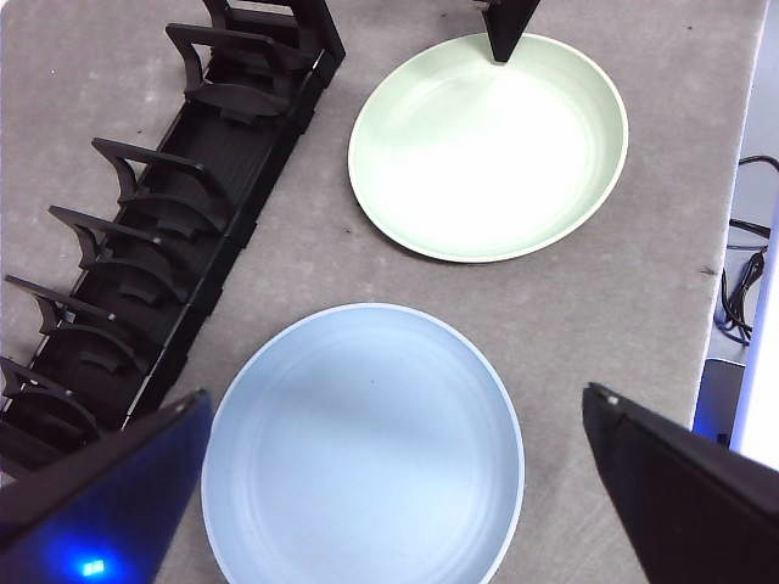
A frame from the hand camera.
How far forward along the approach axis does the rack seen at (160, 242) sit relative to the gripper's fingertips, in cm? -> 24.2 cm.
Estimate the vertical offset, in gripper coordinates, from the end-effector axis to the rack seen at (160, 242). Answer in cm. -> 2.6 cm down.
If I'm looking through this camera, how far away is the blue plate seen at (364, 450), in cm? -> 35.7 cm.
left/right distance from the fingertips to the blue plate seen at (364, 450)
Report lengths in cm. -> 2.2 cm to the left.
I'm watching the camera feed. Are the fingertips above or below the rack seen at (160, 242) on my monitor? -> Below.
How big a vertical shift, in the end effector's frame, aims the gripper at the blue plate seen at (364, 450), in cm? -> 14.9 cm down.
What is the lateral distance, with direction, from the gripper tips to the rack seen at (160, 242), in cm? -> 15.9 cm to the left.
